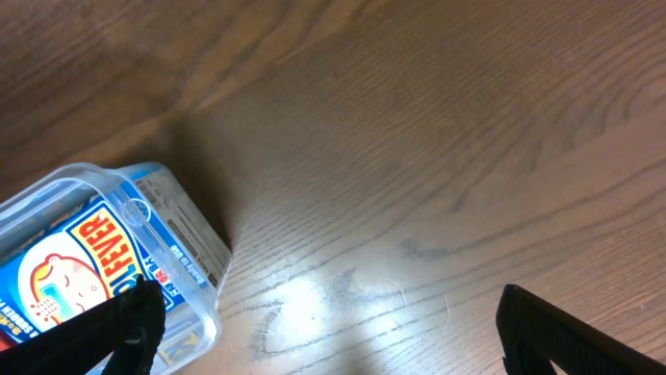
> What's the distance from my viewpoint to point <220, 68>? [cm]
25.9 centimeters.
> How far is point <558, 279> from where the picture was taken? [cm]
About 31.8 centimeters from the camera.
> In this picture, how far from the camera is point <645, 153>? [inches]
I'd estimate 11.5 inches.
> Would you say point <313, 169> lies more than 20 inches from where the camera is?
no
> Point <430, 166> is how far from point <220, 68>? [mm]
About 187 millimeters.
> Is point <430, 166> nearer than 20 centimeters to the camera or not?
no
